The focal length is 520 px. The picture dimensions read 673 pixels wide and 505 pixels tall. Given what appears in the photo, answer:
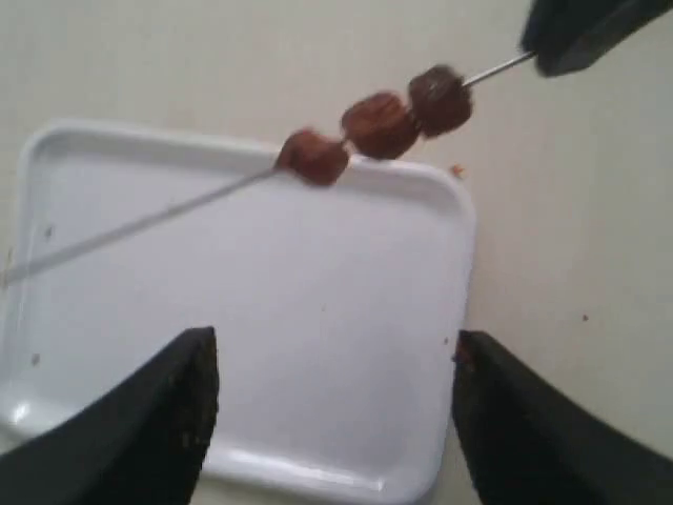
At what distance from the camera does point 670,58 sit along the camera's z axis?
28.5 centimetres

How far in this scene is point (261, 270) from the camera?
0.296 m

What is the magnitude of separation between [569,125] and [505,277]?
9.1cm

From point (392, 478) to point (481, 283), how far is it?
11.8 cm

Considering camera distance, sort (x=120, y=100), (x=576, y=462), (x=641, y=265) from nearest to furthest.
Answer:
(x=576, y=462)
(x=641, y=265)
(x=120, y=100)

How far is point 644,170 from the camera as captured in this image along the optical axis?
284 millimetres

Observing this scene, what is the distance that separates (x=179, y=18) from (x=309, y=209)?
5.38 inches

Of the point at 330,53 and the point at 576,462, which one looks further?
the point at 330,53

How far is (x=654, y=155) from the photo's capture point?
0.284 meters

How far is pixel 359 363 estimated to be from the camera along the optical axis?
0.292 m

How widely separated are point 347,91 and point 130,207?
0.143 metres

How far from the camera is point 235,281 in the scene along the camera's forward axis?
298 mm

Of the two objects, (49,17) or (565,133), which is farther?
(49,17)

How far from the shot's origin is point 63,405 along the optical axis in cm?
30.4

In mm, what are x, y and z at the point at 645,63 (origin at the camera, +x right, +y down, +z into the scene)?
(170, -90, 286)

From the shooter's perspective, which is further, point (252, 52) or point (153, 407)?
point (252, 52)

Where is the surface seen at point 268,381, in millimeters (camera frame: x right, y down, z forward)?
(-38, 87, 296)

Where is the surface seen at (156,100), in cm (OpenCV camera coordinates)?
(-10.4, -7.5, 30.5)

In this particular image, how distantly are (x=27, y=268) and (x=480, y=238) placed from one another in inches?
10.28

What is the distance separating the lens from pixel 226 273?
29.8cm

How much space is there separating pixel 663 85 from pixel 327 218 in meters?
0.197

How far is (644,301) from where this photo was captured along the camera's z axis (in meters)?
0.282

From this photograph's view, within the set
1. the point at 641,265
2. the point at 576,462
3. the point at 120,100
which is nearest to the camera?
the point at 576,462
